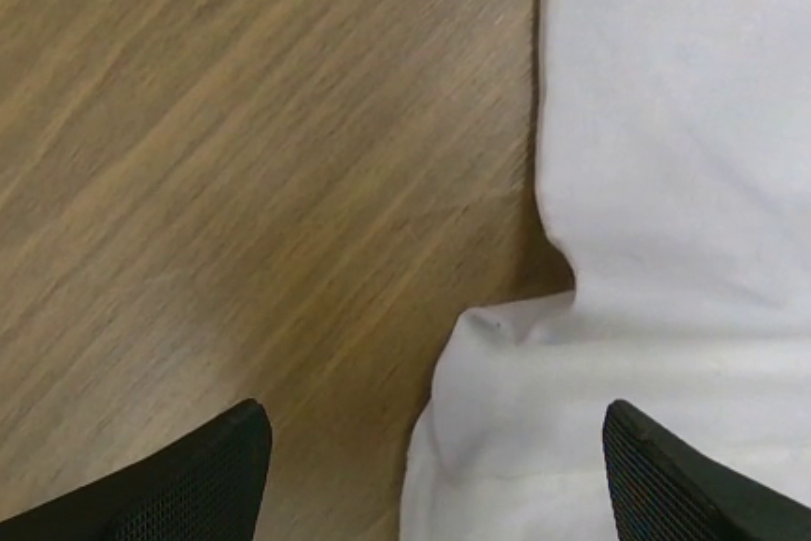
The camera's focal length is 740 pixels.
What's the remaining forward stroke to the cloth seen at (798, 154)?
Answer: 7.3 centimetres
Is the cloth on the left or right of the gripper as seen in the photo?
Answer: right
